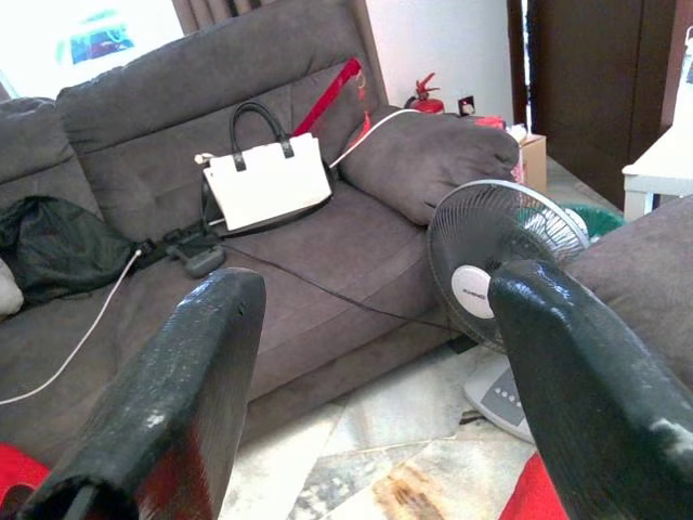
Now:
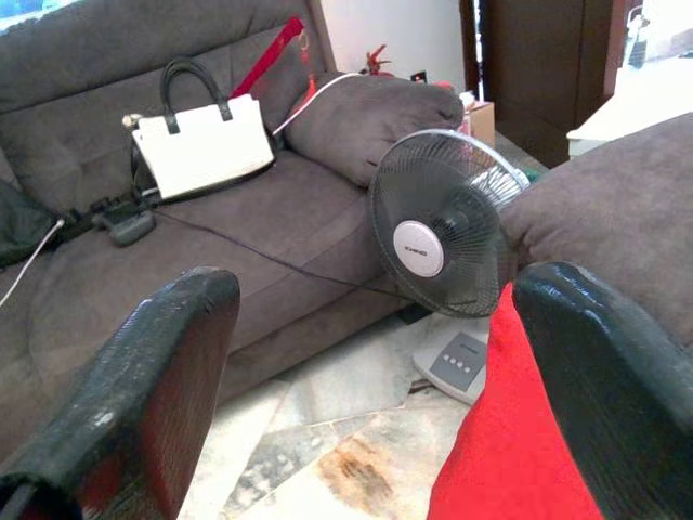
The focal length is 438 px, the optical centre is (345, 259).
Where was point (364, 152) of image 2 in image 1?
[421, 193]
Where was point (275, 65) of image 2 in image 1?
[333, 103]
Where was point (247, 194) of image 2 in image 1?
[309, 229]
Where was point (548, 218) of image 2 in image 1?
[612, 284]
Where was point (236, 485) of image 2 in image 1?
[294, 505]
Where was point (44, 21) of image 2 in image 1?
[129, 68]
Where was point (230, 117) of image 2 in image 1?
[291, 154]
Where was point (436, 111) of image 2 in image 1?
[493, 154]
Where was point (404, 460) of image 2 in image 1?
[456, 492]
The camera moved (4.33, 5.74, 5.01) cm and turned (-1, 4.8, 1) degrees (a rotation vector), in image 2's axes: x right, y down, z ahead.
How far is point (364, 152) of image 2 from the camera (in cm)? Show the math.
Match in image 1: (421, 193)
Lens distortion: small
Corrected for the turn = (421, 193) rotated by (1, -4.8, -1) degrees = (383, 185)
Shift in y = 185 - 152 = 33 px
Pixels from centre = 185 - 259 = -74 px
Depth = (focal length · move down - pixels from centre · move ahead) / shift = (438 · 5.74 - (-74) · 5.01) / 33 = (2514.12 - (-370.74)) / 33 = 2884.86 / 33 = 87.4 cm
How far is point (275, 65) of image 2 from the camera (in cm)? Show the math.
Match in image 1: (333, 103)
Lens distortion: small
Corrected for the turn = (333, 103) rotated by (1, -4.8, -1) degrees = (293, 94)
Shift in y = 94 - 65 = 29 px
Pixels from centre = 94 - 259 = -165 px
Depth = (focal length · move down - pixels from centre · move ahead) / shift = (438 · 5.74 - (-165) · 5.01) / 29 = (2514.12 - (-826.65)) / 29 = 3340.77 / 29 = 115.2 cm
